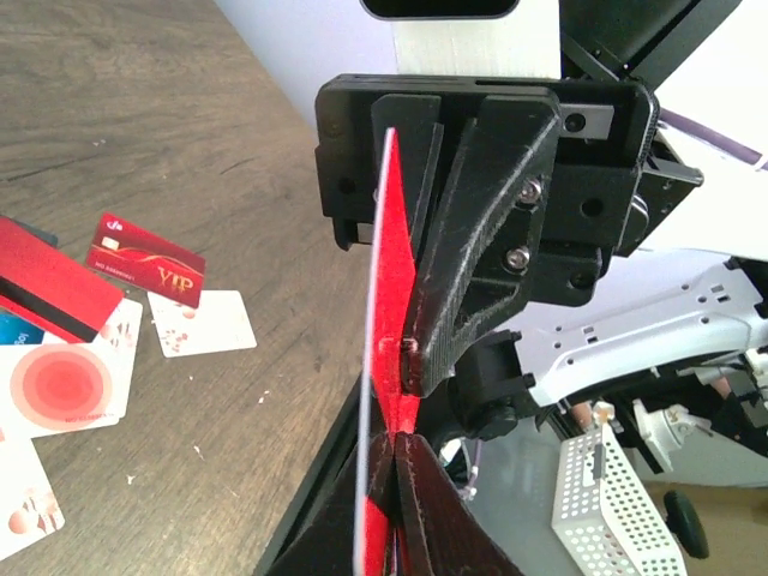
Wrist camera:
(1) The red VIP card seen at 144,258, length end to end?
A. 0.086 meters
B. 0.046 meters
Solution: A
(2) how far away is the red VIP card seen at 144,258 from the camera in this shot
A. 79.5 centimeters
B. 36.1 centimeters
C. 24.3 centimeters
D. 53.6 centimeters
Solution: B
